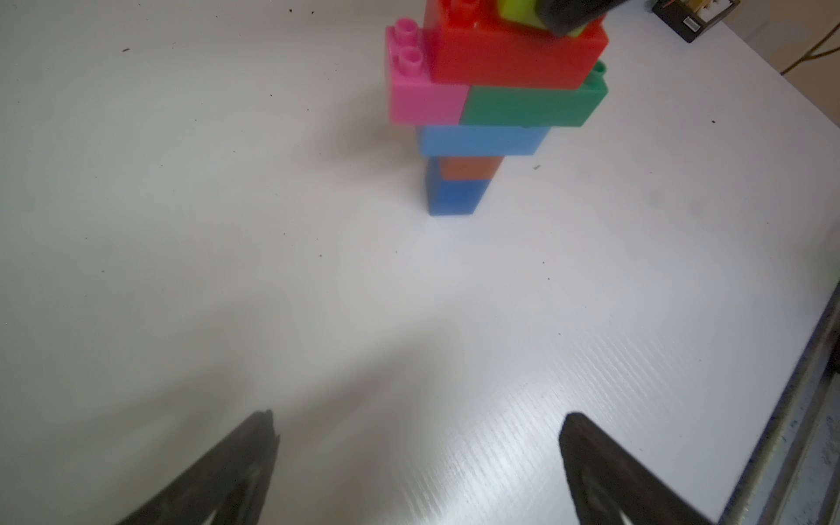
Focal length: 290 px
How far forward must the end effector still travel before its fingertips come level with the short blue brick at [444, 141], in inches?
3.1 inches
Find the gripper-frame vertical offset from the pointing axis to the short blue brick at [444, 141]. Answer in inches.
Up: 2.9 inches
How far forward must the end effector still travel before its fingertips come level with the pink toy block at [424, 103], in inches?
2.6 inches
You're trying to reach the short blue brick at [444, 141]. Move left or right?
Right
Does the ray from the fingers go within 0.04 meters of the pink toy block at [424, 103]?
No
